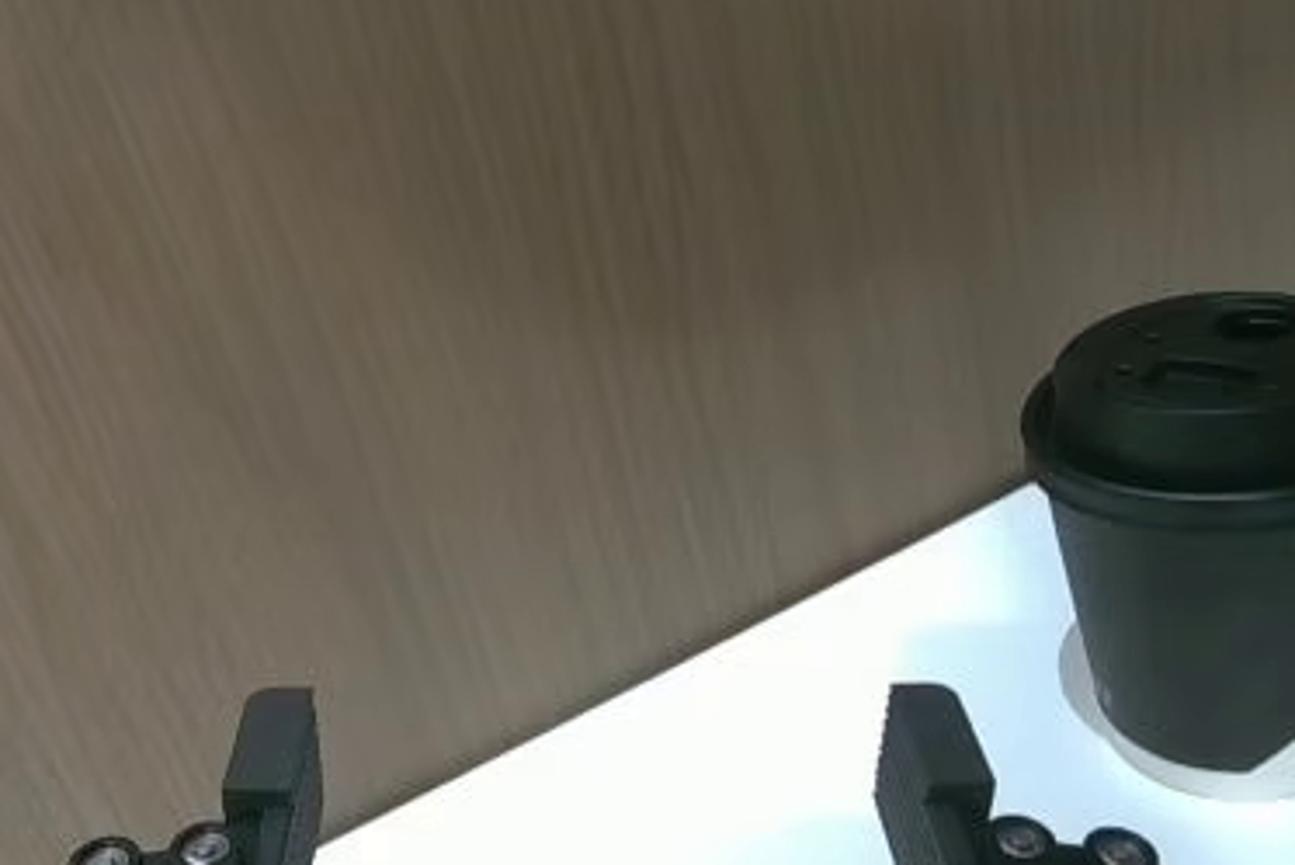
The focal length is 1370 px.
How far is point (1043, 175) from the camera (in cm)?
46.4
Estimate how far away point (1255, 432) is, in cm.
29.0
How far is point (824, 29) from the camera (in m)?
0.411
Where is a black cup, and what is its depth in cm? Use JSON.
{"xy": [1230, 446], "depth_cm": 29.1}
